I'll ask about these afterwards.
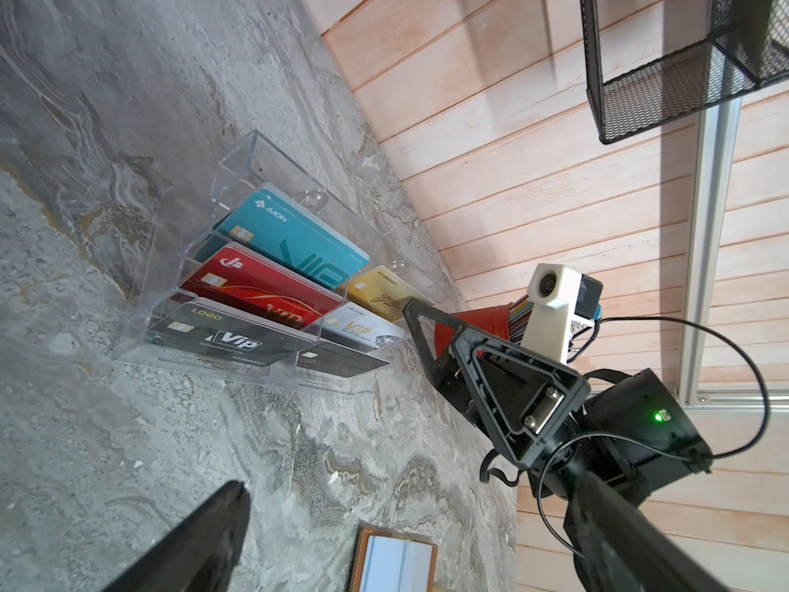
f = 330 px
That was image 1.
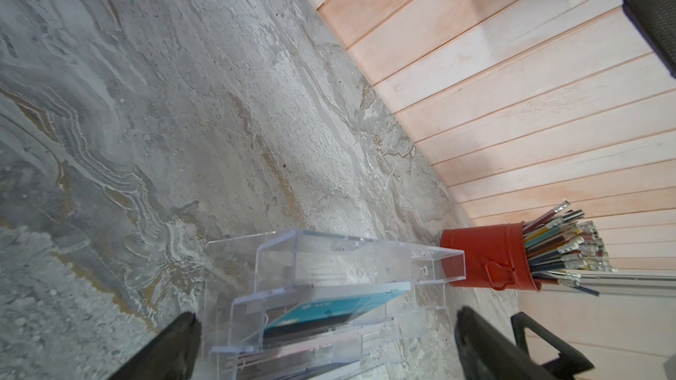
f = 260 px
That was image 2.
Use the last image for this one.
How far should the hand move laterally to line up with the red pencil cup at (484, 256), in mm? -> Right 241 millimeters
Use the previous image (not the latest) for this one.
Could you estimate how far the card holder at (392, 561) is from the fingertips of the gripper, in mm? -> 316 millimeters
